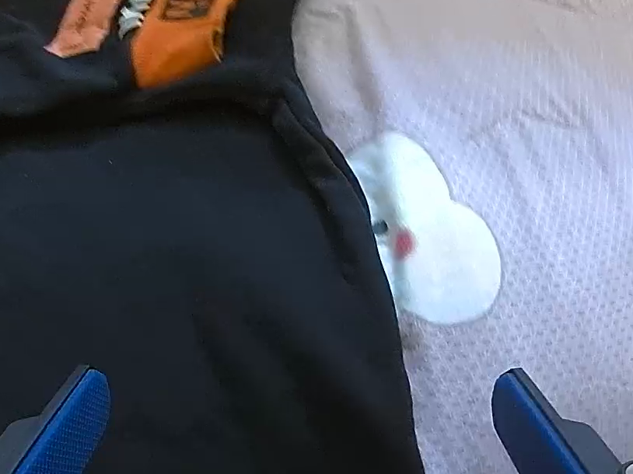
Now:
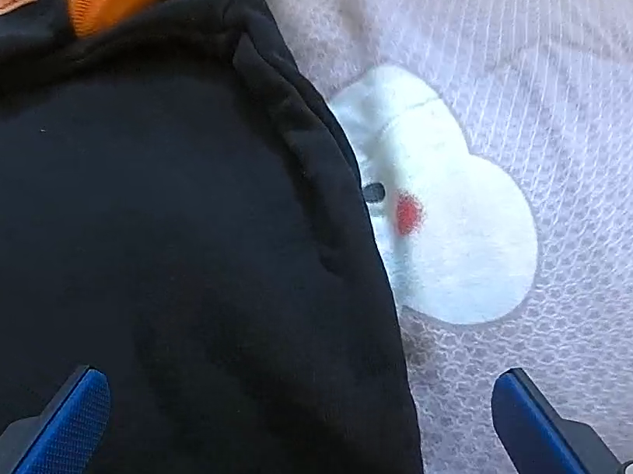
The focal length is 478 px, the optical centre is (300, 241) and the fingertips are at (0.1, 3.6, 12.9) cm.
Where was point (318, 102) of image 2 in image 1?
[339, 158]
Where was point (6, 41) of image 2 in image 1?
[72, 83]
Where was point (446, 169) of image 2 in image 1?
[434, 211]
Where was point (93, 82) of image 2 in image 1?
[150, 125]
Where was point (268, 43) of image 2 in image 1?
[301, 110]
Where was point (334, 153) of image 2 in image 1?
[352, 198]
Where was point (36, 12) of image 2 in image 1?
[97, 59]
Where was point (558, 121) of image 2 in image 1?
[522, 177]
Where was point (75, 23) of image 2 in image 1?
[137, 76]
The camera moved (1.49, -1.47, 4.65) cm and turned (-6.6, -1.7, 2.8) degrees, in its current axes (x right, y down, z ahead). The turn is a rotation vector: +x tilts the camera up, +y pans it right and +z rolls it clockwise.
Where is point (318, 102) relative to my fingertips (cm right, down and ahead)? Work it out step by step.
Match in image 1: (339, 158)
Lens distortion: small
Corrected for the turn = (339, 158) rotated by (6.6, 1.7, -2.8) degrees = (349, 97)
Parallax in x = 349 − 318 = 31 px
Pixels from centre = 349 − 300 = 49 px
Depth = (focal length × move right − pixels from centre × move ahead) ÷ parallax = (478 × 1.49 − 49 × 4.65) ÷ 31 = (712.22 − 227.85) ÷ 31 = 484.37 ÷ 31 = 15.6 cm
Right of the camera ≈ 0.6 cm
Down from the camera ≈ -4.7 cm
From the fingertips = (right, down, depth) − fingertips = (0.6, -4.7, 15.6) − (0.1, 3.6, 12.9) = (0.5, -8.3, 2.7) cm
Is that point where the fingertips would close? no
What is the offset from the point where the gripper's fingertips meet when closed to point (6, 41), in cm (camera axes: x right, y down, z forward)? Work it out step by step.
Match in image 1: (72, 83)
Lens distortion: too large to triangulate
Estimated depth ≈ 17.8 cm
Right of the camera ≈ -13.7 cm
Down from the camera ≈ -9.4 cm
From the fingertips = (right, down, depth) − fingertips = (-13.7, -9.4, 17.8) − (0.1, 3.6, 12.9) = (-13.8, -13.0, 4.9) cm
Is that point where the fingertips would close? no
